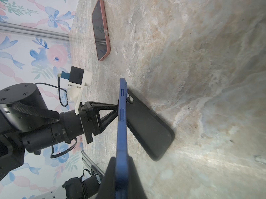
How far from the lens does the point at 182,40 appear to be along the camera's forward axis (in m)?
0.163

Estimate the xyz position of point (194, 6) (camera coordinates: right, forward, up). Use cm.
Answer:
(7.5, 14.7, 10.8)

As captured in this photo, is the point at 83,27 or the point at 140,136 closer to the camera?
the point at 140,136

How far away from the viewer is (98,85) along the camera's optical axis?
398 millimetres

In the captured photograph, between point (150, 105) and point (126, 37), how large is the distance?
155 millimetres

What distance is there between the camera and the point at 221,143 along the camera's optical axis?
0.465ft

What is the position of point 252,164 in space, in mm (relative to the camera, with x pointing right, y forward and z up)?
(118, 125, -60)

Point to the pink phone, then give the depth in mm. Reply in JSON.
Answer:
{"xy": [102, 31], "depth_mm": 313}

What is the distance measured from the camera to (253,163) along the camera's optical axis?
0.124 metres

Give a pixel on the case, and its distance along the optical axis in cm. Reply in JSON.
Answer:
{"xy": [148, 127], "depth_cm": 22.3}

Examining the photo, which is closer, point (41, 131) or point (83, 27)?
point (41, 131)

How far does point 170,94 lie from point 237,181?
11.7 centimetres

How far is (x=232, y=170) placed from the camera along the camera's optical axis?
0.137m

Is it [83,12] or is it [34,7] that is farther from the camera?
[34,7]

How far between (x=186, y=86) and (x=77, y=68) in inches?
7.75

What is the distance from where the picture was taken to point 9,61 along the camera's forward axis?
1.743ft

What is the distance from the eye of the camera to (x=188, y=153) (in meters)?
0.173

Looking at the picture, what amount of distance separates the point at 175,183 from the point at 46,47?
2.888 feet

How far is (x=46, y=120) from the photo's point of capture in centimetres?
18.9
